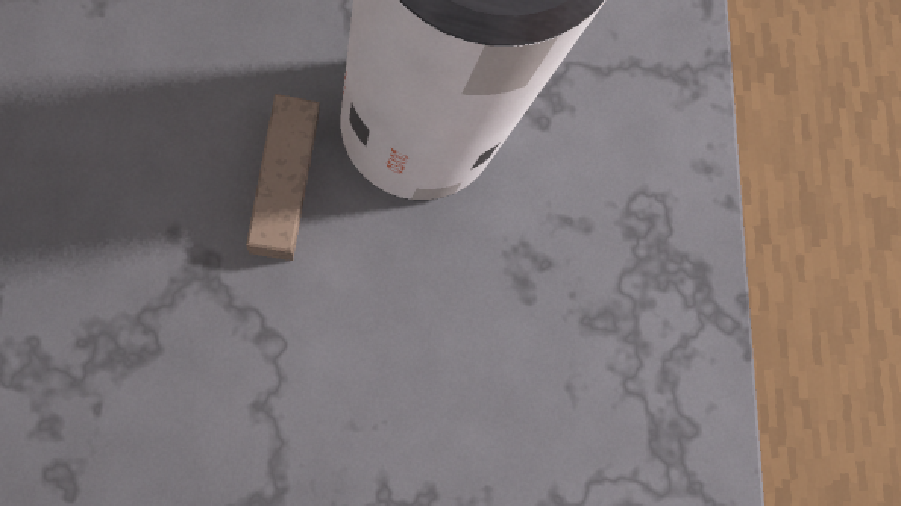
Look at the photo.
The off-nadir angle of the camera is 14°.
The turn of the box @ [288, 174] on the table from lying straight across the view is 82°.
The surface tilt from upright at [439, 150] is 0°.
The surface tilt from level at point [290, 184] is 0°.
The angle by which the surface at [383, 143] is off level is 90°.
